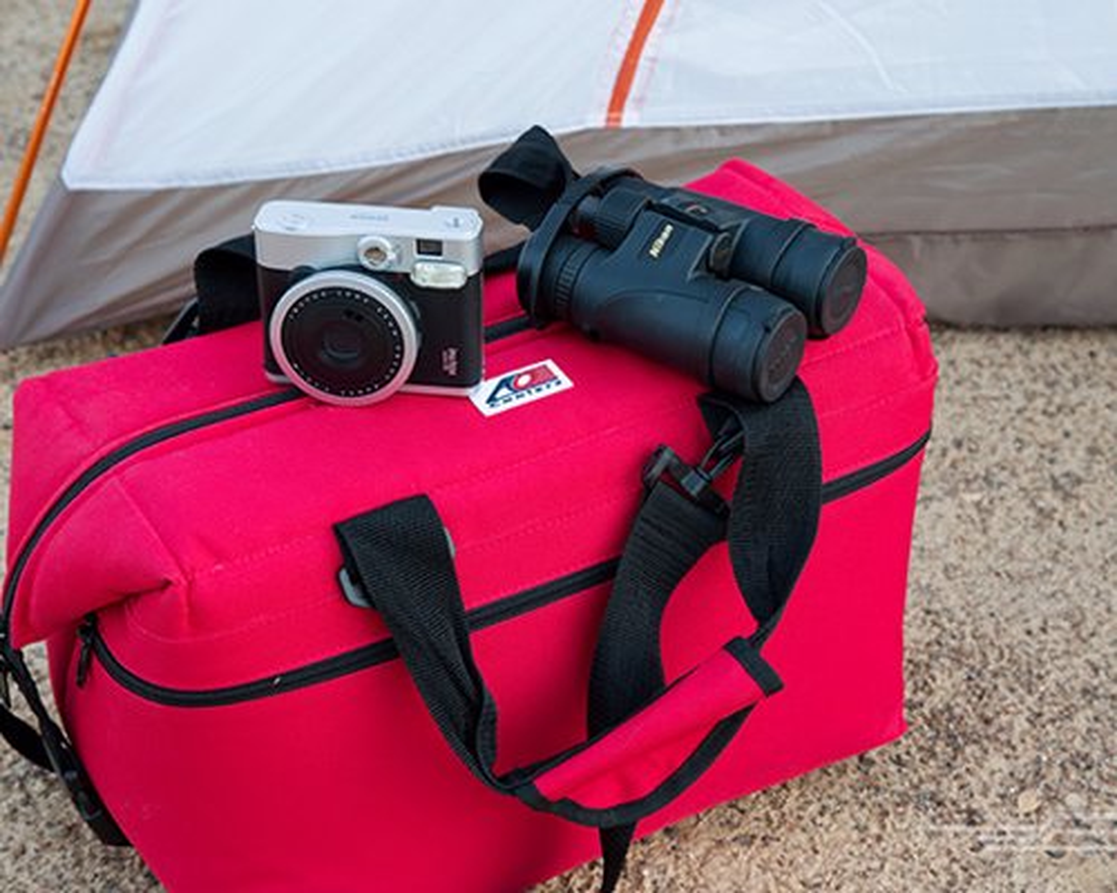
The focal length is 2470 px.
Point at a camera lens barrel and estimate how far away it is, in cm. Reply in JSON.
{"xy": [342, 338], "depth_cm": 113.4}
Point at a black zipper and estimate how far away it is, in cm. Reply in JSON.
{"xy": [387, 646], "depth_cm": 112.7}
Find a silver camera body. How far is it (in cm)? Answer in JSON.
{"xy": [369, 298], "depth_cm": 112.5}
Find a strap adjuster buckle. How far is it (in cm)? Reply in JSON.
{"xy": [684, 478], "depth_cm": 115.2}
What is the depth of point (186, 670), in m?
1.09
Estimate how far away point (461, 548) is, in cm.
112.2
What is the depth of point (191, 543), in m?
1.08
